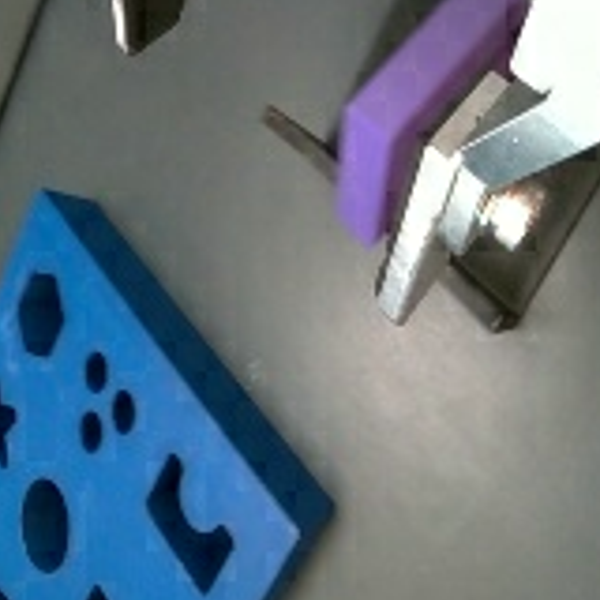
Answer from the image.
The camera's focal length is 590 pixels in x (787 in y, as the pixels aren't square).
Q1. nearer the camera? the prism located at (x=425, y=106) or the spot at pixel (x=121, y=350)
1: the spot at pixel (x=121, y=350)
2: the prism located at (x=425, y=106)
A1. 2

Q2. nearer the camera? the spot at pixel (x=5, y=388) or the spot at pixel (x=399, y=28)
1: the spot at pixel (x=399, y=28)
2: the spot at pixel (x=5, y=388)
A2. 1

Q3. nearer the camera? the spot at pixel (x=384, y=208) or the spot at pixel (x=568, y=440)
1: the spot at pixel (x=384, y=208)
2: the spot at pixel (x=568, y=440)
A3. 1

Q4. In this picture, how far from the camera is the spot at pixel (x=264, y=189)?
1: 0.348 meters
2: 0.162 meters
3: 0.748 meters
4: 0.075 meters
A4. 1

